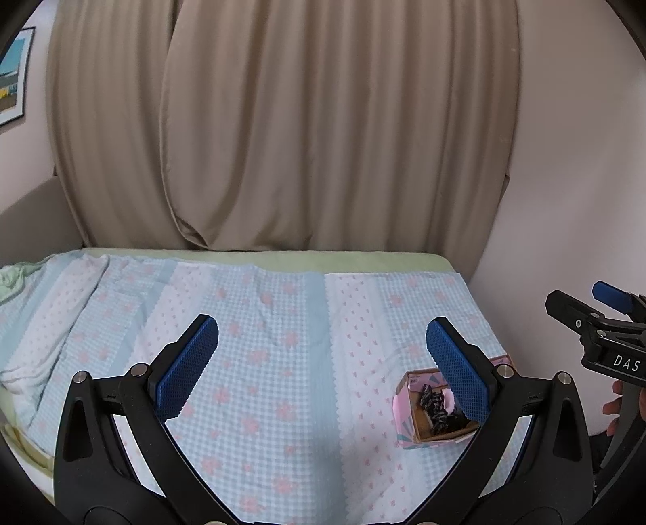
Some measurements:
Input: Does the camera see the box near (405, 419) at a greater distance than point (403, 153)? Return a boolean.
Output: False
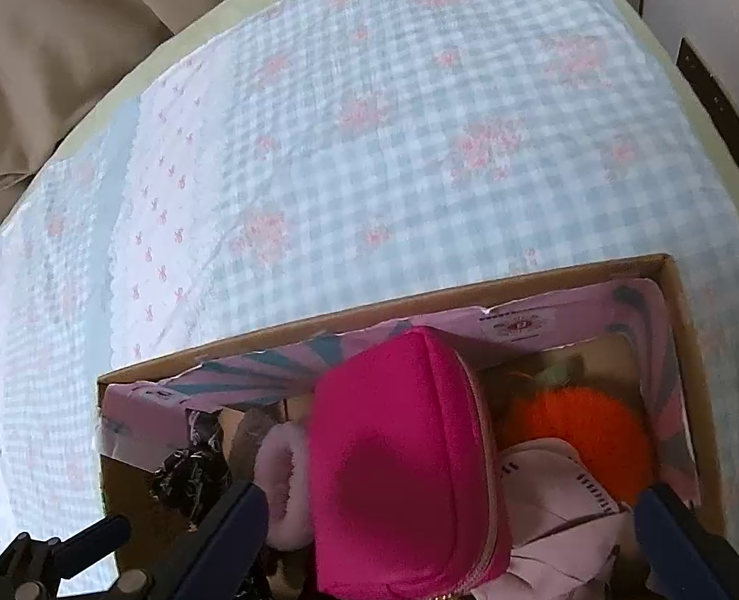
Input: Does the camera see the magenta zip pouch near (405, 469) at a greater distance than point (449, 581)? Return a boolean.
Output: True
